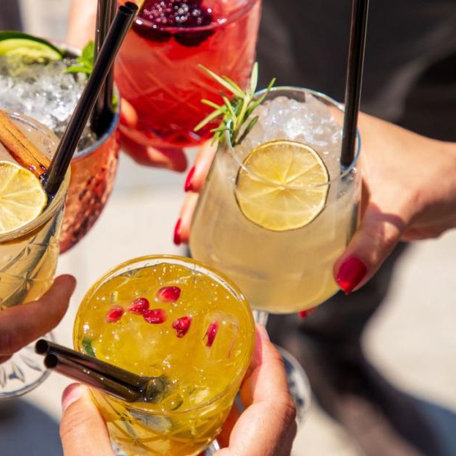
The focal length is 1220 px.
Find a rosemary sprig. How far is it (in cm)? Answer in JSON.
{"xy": [234, 108], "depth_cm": 61.0}
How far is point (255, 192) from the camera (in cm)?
59.4
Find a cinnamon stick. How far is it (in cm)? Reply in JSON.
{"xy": [1, 126], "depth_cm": 56.7}
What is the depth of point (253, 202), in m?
0.596
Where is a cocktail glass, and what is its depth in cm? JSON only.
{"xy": [285, 251], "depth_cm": 60.7}
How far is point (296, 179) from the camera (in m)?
0.596
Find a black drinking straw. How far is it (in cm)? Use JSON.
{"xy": [99, 373], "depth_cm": 53.5}
